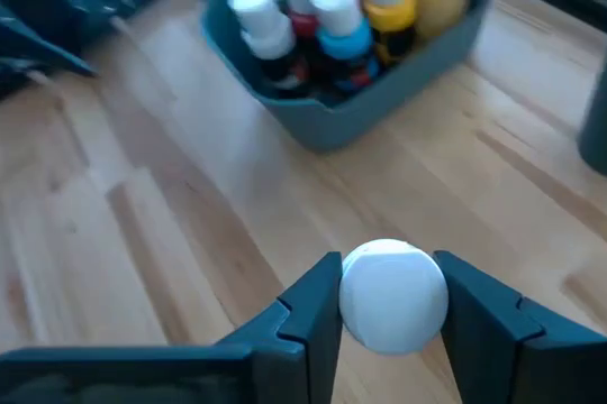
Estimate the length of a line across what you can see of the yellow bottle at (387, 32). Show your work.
Physical span: about 3.0 cm
Endpoints: (373, 32), (415, 32)
Apparent span = 415 - 373 = 42 px
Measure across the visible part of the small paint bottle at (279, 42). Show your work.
Physical span: about 3.2 cm
Endpoints: (253, 53), (295, 37)
Apparent span = sqrt((295 - 253)^2 + (53 - 37)^2) = 45 px
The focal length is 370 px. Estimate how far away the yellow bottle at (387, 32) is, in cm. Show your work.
Depth = focal length * physical span / apparent span = 370 * 3.0 / 42 = 26.4 cm
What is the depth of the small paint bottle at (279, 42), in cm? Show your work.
Depth = focal length * physical span / apparent span = 370 * 3.2 / 45 = 26.3 cm
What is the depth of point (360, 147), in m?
0.29
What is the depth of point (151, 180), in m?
0.32
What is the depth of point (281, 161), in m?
0.30
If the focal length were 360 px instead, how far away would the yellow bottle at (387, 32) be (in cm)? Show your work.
Depth = focal length * physical span / apparent span = 360 * 3.0 / 42 = 25.7 cm
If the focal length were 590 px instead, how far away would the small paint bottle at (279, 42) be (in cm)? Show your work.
Depth = focal length * physical span / apparent span = 590 * 3.2 / 45 = 42.0 cm
